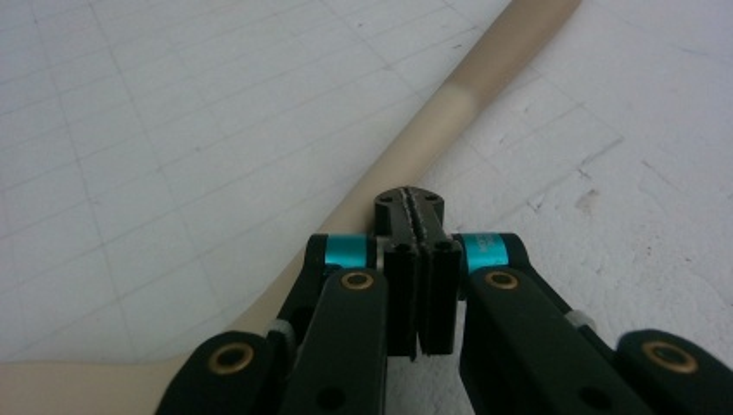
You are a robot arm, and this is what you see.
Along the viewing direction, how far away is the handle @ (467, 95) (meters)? It's 0.126 m away.
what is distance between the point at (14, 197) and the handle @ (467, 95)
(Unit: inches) ~6.1 in
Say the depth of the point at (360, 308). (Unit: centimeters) About 5.6 cm.
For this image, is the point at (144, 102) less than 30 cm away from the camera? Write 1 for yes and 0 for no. 1
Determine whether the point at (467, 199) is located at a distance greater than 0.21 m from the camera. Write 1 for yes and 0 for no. 0
